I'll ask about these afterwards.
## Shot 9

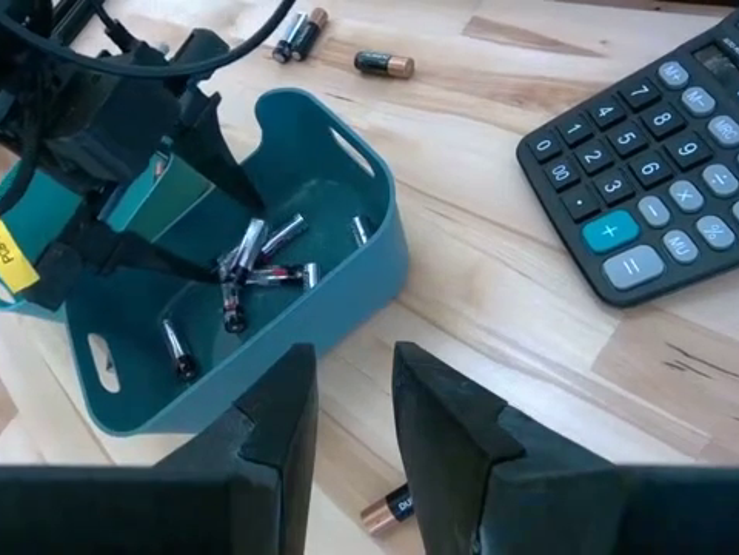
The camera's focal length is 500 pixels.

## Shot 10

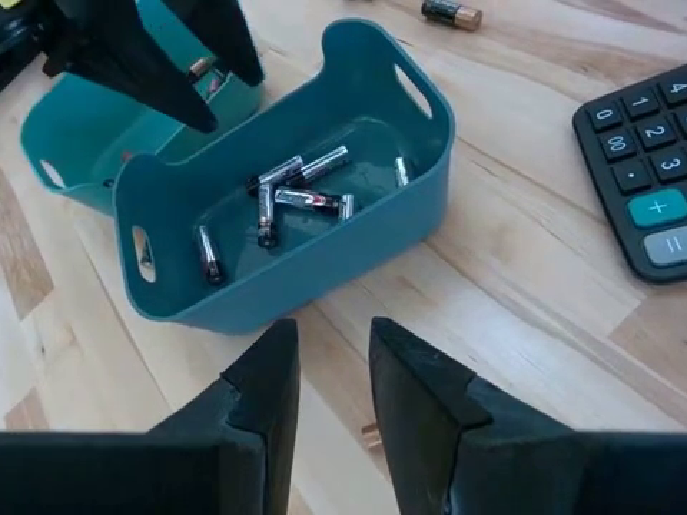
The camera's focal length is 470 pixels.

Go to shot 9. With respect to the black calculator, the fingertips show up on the left side of the frame.
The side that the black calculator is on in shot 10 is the right.
